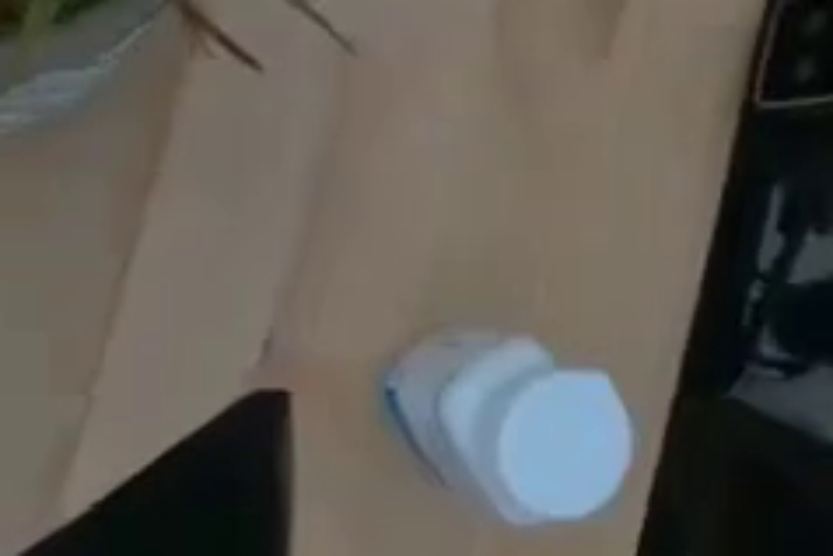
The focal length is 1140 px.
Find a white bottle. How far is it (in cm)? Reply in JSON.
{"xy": [512, 421], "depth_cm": 30.2}
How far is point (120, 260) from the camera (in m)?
0.35
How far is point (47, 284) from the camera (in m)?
0.34
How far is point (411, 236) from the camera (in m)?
0.38
